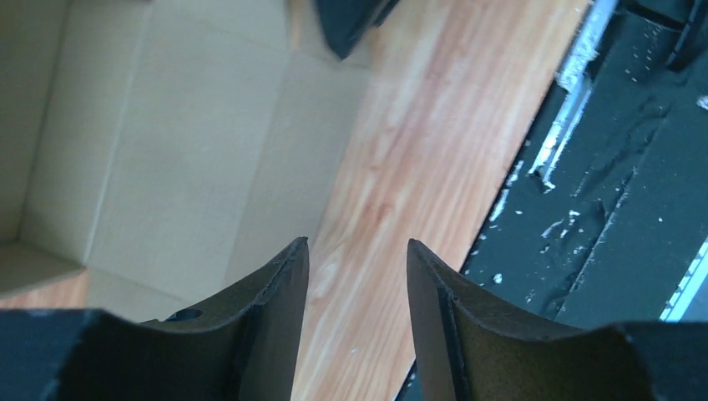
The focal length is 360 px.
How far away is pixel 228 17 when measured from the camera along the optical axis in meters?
0.214

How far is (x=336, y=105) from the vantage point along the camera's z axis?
0.216 metres

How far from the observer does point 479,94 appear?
21.0 centimetres

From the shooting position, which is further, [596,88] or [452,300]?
[596,88]

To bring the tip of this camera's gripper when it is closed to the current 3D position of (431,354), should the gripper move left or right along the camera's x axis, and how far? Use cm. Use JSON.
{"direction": "right", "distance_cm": 2.1}

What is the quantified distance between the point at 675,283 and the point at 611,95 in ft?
0.381

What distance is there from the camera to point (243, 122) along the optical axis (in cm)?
22.1

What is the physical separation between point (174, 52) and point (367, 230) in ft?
0.528

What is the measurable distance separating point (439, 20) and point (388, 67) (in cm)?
3.9

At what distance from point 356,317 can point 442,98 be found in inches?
5.72

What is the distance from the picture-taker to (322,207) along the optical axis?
0.224 m

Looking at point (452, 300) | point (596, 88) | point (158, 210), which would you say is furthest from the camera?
point (158, 210)

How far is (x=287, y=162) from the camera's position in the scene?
0.222 m

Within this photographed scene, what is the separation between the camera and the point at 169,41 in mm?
218

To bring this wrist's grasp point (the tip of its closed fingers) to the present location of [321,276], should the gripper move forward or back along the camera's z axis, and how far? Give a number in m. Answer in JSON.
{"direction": "forward", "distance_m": 0.080}

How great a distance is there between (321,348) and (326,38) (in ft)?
0.611

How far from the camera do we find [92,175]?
0.232 metres

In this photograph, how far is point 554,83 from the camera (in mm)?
206

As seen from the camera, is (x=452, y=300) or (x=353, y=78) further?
(x=353, y=78)

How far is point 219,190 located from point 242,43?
9.0 cm

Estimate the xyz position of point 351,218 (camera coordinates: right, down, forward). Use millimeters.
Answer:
(-5, 9, 224)

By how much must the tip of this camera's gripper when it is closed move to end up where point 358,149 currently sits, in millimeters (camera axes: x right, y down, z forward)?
(0, -51, 69)

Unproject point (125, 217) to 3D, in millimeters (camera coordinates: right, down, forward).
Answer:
(-153, 9, 234)

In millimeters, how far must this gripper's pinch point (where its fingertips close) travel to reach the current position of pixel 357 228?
75

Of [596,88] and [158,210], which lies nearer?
[596,88]

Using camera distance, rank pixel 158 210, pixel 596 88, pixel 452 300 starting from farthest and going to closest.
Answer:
pixel 158 210, pixel 596 88, pixel 452 300

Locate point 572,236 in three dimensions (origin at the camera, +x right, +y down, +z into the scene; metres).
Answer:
(0.126, 0.020, 0.213)
